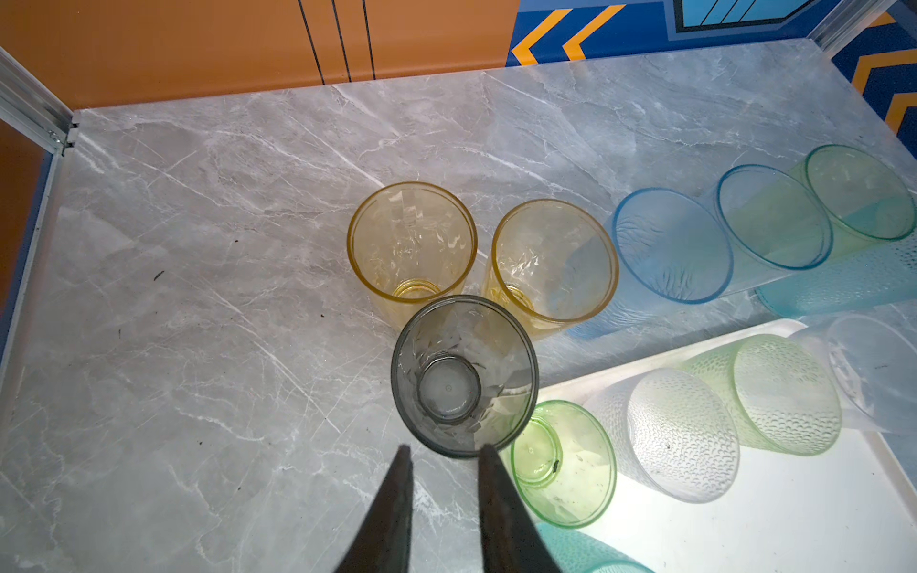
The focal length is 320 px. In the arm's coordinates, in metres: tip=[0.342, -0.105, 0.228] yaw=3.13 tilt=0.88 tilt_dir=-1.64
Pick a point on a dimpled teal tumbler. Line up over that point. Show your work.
Dimpled teal tumbler: pixel (581, 554)
Spot straight below the gripper: (433, 452)
Offset right in the image ~ 0.086 m
Offset up in the image ~ -0.052 m
Image right, in the arm's axes = (cos(yaw), sin(yaw)) = (cos(3.13), sin(3.13)) = (-1.000, 0.012)
Image up, in the arm's axes = (-sin(yaw), cos(yaw)) = (-0.012, -1.000)
Move = offset right * image right + offset up * image up = 0.086 * (-1.000, 0.012) + (-0.052) * (-0.012, -1.000) = (-0.085, 0.053) m
Target = tip + move = (0.342, -0.105) + (-0.085, 0.053) = (0.257, -0.052) m
Distance to move = sqrt((-0.085)**2 + 0.053**2) = 0.100 m
Lined up already (within 0.02 m)? 0.100 >= 0.02, so no
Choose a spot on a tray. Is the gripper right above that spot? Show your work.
Tray: pixel (823, 512)
Spot straight below the gripper: (433, 452)
Offset right in the image ~ 0.358 m
Offset up in the image ~ -0.056 m
Image right, in the arm's axes = (cos(yaw), sin(yaw)) = (cos(3.13), sin(3.13)) = (-1.000, 0.012)
Image up, in the arm's axes = (-sin(yaw), cos(yaw)) = (-0.012, -1.000)
Move = offset right * image right + offset up * image up = 0.358 * (-1.000, 0.012) + (-0.056) * (-0.012, -1.000) = (-0.357, 0.060) m
Target = tip + move = (0.342, -0.105) + (-0.357, 0.060) = (-0.015, -0.045) m
Distance to move = sqrt((-0.357)**2 + 0.060**2) = 0.362 m
Lined up (within 0.02 m)? 0.362 >= 0.02, so no
